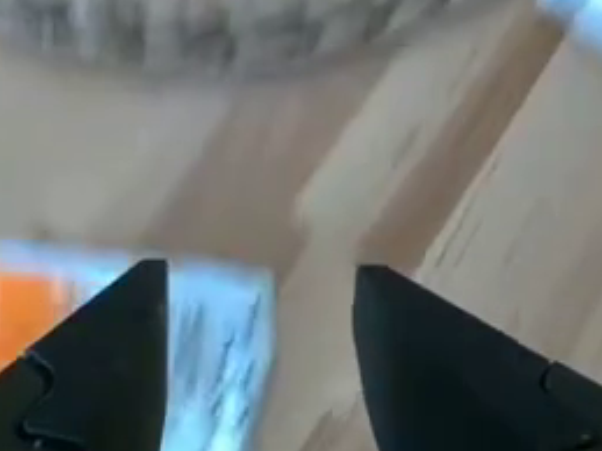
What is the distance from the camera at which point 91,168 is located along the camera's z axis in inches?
8.43

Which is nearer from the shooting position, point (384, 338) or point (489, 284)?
point (384, 338)

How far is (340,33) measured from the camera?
0.801ft

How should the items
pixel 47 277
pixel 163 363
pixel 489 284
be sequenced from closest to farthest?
pixel 163 363 → pixel 47 277 → pixel 489 284

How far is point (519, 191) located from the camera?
0.262 m

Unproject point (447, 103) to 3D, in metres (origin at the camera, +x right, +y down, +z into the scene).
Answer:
(0.048, -0.041, 0.255)

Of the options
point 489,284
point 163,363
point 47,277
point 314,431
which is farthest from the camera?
point 489,284

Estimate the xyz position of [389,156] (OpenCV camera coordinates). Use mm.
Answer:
(27, -22, 246)

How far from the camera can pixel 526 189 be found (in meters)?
0.263

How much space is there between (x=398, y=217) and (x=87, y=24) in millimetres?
114

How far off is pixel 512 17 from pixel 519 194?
0.202 feet

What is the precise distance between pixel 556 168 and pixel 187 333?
139mm

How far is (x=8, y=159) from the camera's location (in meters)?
0.206

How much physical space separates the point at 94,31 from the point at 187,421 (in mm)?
117

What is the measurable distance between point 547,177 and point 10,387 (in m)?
0.230

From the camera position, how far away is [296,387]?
9.06 inches

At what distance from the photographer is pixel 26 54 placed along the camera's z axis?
0.688ft

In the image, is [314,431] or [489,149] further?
[489,149]

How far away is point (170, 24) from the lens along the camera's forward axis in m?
0.224

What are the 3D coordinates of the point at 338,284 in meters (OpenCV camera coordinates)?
(0.011, 0.018, 0.237)

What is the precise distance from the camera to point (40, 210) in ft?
0.683

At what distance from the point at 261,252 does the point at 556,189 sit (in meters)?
0.107

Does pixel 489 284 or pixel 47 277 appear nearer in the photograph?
pixel 47 277
